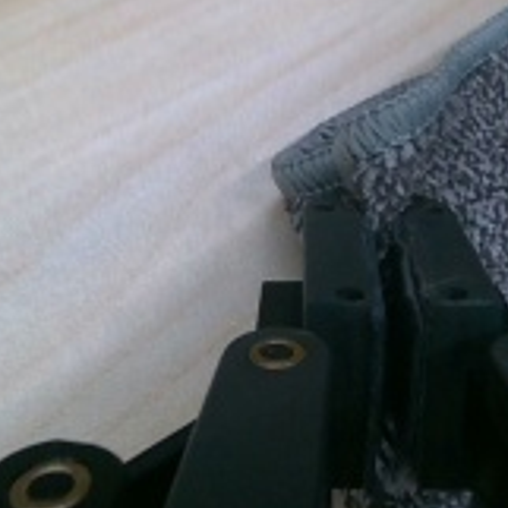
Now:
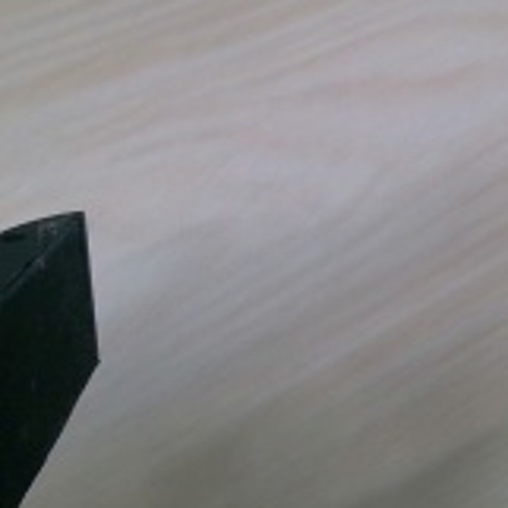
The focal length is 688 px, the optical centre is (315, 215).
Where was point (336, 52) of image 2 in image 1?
out of view
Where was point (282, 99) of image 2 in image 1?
out of view
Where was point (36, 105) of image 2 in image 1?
out of view
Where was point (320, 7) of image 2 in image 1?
out of view
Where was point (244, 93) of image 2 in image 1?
out of view
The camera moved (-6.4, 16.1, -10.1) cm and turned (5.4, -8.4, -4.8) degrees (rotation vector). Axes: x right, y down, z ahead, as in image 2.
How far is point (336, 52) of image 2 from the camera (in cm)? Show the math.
Match in image 1: out of view, so can't triangulate
Depth: about 16.9 cm
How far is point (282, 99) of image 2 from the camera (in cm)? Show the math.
Match in image 1: out of view, so can't triangulate
Depth: about 16.3 cm
